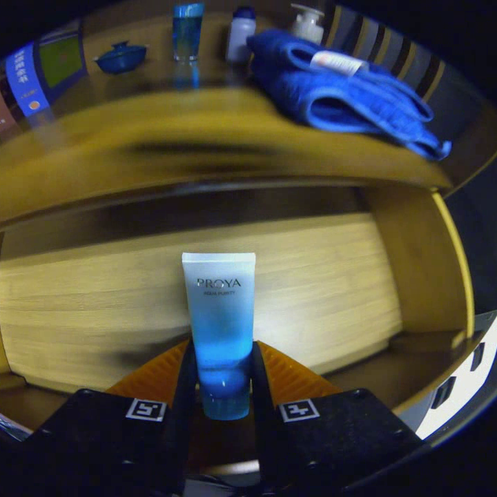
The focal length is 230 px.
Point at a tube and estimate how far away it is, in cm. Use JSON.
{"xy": [219, 273], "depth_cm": 11.0}
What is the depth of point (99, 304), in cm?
17.5
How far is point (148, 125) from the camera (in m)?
0.116
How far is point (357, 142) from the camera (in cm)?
11.5
